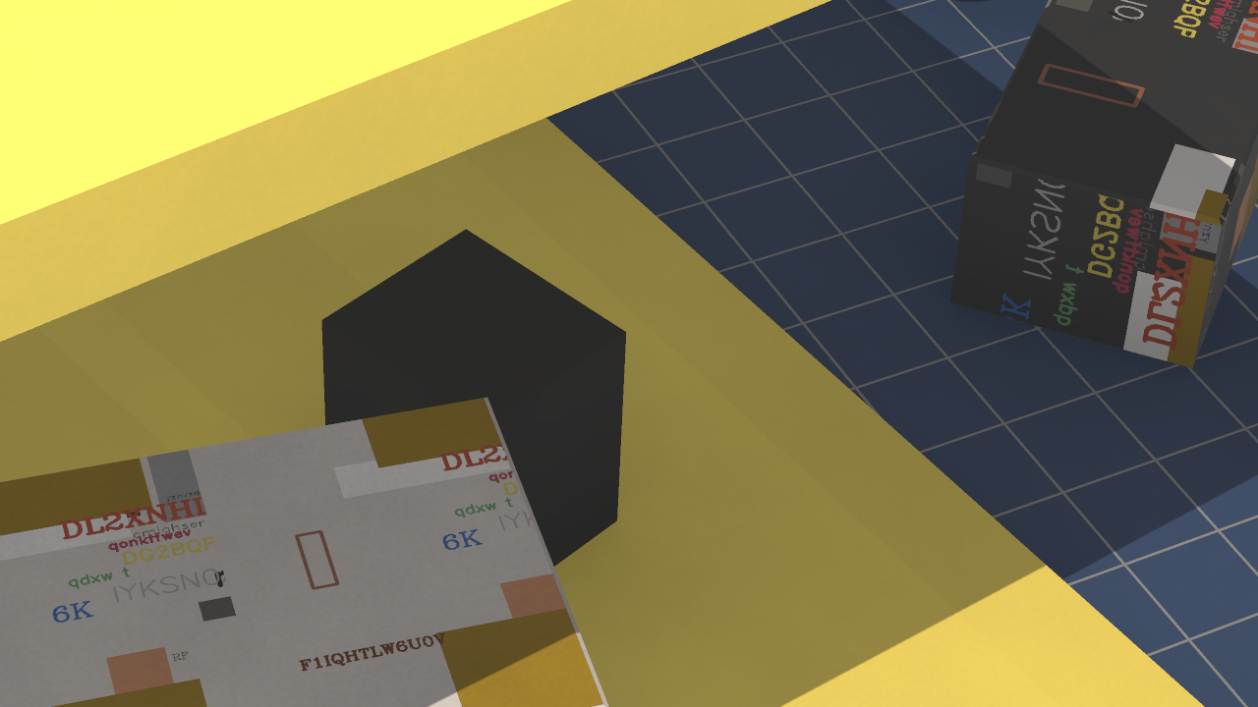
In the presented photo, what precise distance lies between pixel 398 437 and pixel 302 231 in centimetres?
16.2

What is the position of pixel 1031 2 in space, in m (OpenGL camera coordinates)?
(0.088, 0.077, -0.720)

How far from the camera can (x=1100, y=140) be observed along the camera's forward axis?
0.623m

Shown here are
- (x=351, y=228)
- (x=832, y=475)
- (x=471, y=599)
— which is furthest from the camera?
(x=351, y=228)

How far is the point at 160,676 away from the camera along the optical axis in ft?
1.446

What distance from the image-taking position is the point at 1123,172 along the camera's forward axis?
0.616 m

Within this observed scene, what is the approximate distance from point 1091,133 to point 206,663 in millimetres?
248

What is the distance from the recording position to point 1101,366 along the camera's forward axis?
631mm

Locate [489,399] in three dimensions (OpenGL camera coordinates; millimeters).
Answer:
(-23, -7, -533)

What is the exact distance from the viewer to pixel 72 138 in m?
0.290

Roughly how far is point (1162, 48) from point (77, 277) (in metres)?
0.392

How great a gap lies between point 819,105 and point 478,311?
16.1 centimetres

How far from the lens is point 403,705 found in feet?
1.438

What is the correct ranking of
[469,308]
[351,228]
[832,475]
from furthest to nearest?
[351,228] > [832,475] > [469,308]

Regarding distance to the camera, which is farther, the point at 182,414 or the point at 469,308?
the point at 182,414

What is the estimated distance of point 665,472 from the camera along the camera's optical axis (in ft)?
1.923

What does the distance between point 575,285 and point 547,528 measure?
3.04 inches

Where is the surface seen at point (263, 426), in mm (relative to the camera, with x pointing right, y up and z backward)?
(-66, -13, -591)

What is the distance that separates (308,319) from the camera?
0.613 m

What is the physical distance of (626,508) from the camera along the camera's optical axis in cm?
57.9

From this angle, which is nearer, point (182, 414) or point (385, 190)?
point (182, 414)

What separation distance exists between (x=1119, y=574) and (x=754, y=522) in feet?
0.223

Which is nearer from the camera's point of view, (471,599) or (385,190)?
(471,599)
